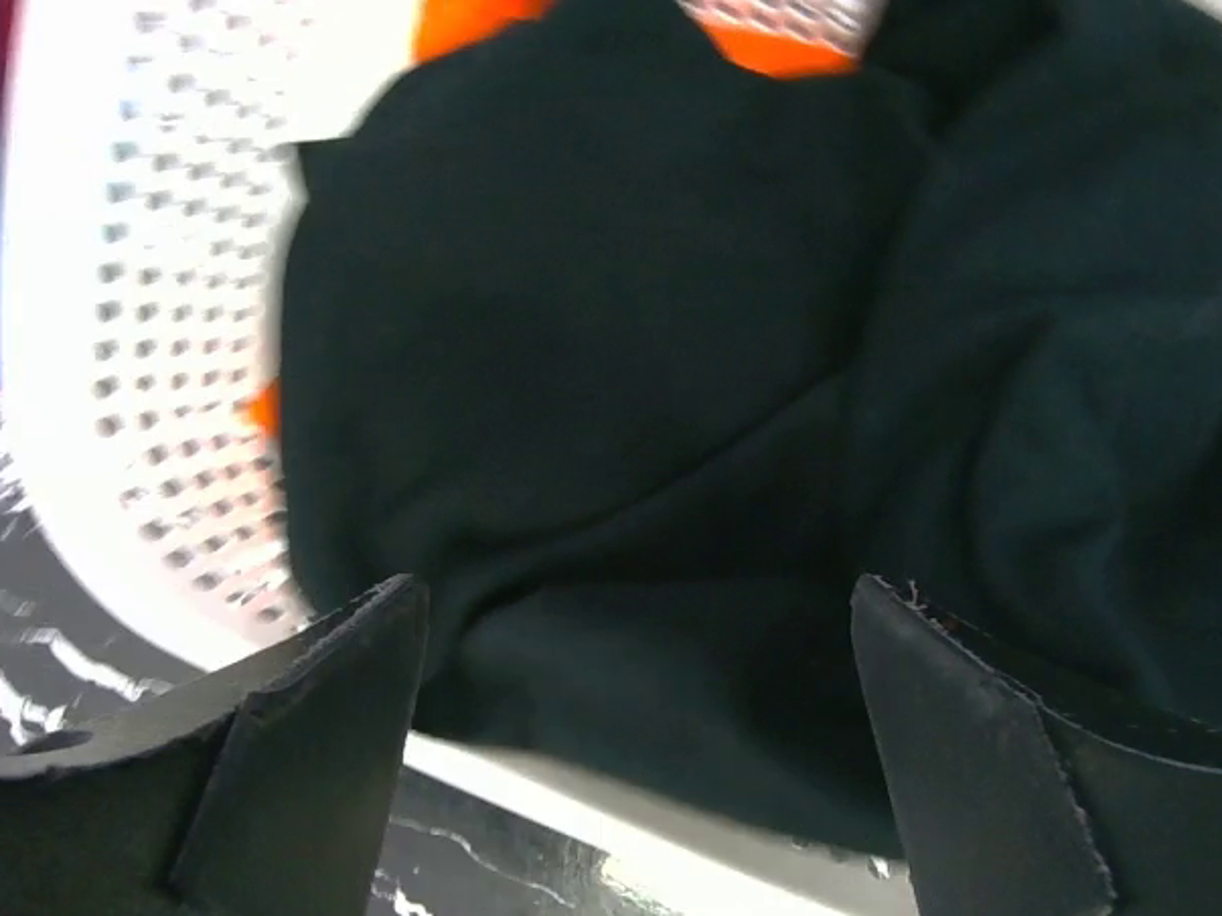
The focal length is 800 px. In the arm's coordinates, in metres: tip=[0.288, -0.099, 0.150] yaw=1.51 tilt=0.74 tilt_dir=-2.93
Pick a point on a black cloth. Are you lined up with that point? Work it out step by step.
Black cloth: pixel (671, 339)
Spot straight below the gripper: (679, 551)
Error right in the picture: about -0.001 m
Error up in the picture: about 0.049 m
Picture right, in the arm's axes = (cos(yaw), sin(yaw)) = (cos(1.51), sin(1.51)) = (0.061, 0.998)
Picture up, in the arm's axes = (-sin(yaw), cos(yaw)) = (-0.998, 0.061)
Move = error right * picture right + error up * picture up = -0.001 * (0.061, 0.998) + 0.049 * (-0.998, 0.061) = (-0.049, 0.002) m
Goal = tip + move = (0.288, -0.099) + (-0.049, 0.002) = (0.239, -0.097) m
Length of the move = sqrt((-0.049)^2 + 0.002^2) = 0.049 m
Lined up (within 0.02 m)? 0.049 >= 0.02, so no
